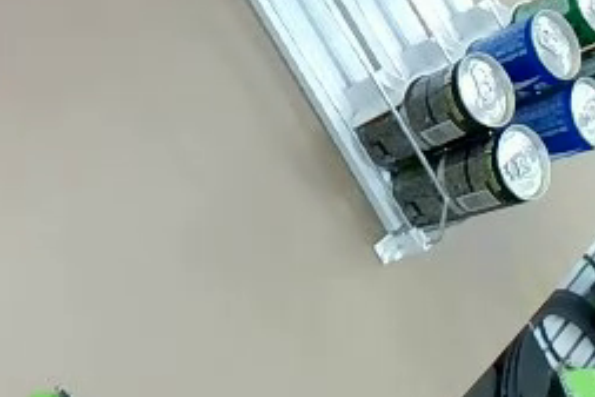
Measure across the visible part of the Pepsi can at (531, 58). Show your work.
Real size ≈ 5.3 cm
Opposite edges: (513, 22), (547, 89)
Size in the image = √((547 - 513)² + (89 - 22)²) = 75 px
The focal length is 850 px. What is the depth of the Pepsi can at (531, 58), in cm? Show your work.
Depth = focal length × real size / size in the image = 850 × 5.3 / 75 = 60.1 cm
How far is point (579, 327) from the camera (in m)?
0.94
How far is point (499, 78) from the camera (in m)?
0.56
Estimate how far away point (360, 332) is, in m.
0.60
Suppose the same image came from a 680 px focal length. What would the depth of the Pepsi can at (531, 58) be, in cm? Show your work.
Depth = focal length × real size / size in the image = 680 × 5.3 / 75 = 48.1 cm
